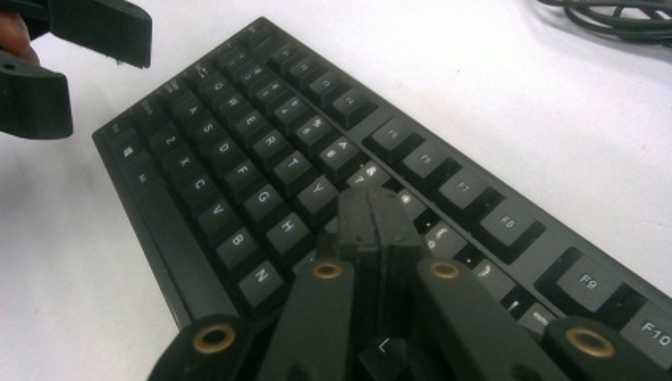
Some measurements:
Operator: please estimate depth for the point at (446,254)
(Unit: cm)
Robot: Close to 11.6 cm.
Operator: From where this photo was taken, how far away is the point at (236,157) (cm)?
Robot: It's roughly 16.1 cm from the lens.
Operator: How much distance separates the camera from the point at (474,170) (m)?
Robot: It's roughly 0.131 m from the lens.
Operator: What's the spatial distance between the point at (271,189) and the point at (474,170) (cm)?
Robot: The distance is about 8.2 cm.
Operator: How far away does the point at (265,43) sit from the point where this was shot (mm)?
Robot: 206 mm.
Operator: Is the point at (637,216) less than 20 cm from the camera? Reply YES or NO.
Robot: YES
